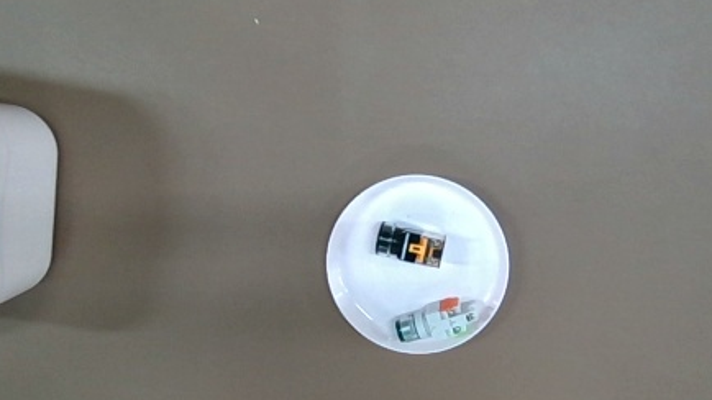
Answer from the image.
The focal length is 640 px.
Does a 0.41 m opening suffice to grasp the plate across its width?
a. No
b. Yes
Answer: b
